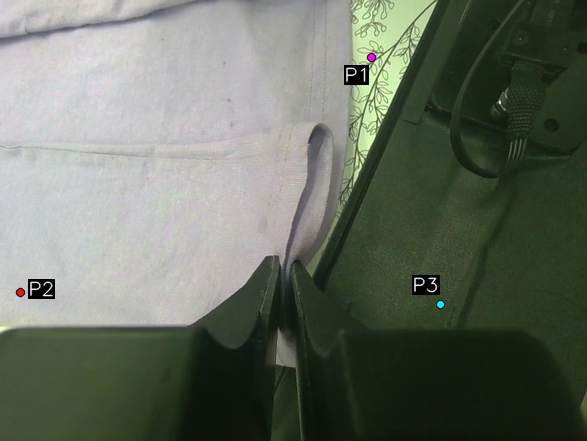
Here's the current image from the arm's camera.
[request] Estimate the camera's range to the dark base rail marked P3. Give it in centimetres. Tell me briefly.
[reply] Somewhere near 16.2 centimeters.
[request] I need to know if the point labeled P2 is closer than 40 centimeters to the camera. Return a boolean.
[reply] true
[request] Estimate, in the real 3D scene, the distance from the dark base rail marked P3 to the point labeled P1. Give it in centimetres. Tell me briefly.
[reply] Around 12.8 centimeters, point to point.
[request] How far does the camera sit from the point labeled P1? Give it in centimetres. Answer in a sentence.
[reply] The point labeled P1 sits about 18.7 centimeters away.
